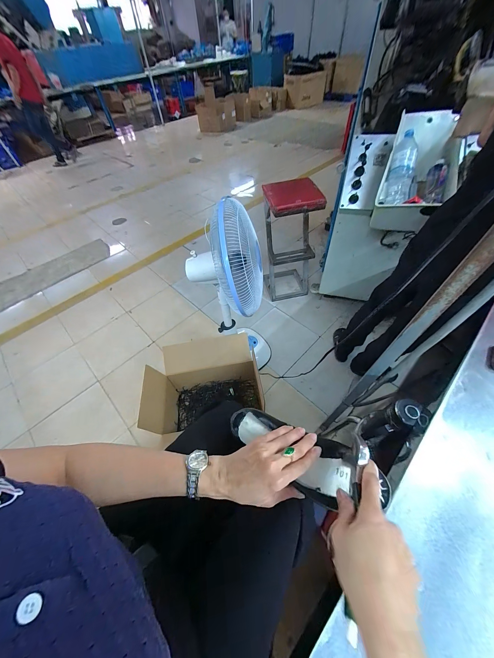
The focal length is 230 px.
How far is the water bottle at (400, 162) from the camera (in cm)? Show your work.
Endpoints: (413, 129), (392, 205)
Actual size ≈ 32.0 cm
Size in the image = √((413 − 392)² + (205 − 129)²) = 79 px
Distance from the camera = focal length × actual size ÷ size in the image = 230 × 32.0 ÷ 79 = 93.2 cm
